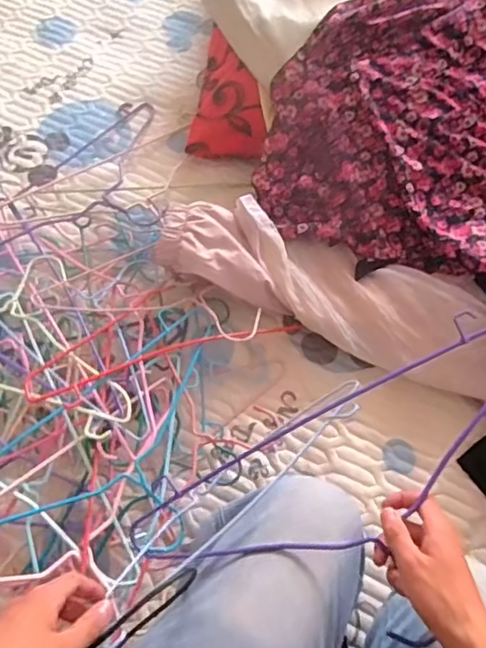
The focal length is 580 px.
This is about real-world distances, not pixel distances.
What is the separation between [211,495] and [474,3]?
2.656 ft

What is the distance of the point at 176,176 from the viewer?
0.887 m

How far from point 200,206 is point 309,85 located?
0.249 m

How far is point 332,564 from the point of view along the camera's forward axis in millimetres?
566

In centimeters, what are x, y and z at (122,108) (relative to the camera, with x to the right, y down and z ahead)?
(-20.1, -36.0, 95.9)

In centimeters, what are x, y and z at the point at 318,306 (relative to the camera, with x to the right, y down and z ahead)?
(9.9, -2.3, 76.3)

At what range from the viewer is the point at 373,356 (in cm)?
76.0

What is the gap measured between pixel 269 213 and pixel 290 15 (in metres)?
0.318

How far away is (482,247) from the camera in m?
0.743

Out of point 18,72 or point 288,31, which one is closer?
point 288,31

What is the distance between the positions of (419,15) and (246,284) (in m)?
0.484

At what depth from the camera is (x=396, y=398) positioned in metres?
0.772

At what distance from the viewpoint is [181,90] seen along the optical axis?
0.979m

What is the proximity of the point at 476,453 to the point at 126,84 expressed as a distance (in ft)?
2.611

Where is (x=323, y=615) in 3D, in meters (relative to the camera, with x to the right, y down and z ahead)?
(0.074, 0.266, 0.547)

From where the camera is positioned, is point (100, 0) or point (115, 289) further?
point (100, 0)

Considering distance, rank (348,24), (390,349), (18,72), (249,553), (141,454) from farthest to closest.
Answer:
(18,72) > (348,24) > (390,349) > (141,454) > (249,553)

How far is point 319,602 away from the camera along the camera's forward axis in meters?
0.548

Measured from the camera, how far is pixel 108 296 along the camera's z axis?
0.781 metres

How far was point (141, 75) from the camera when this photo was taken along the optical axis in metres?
0.998

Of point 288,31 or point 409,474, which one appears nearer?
point 409,474

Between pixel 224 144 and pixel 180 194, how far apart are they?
103 millimetres

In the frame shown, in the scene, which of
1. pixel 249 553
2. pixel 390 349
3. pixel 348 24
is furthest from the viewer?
pixel 348 24
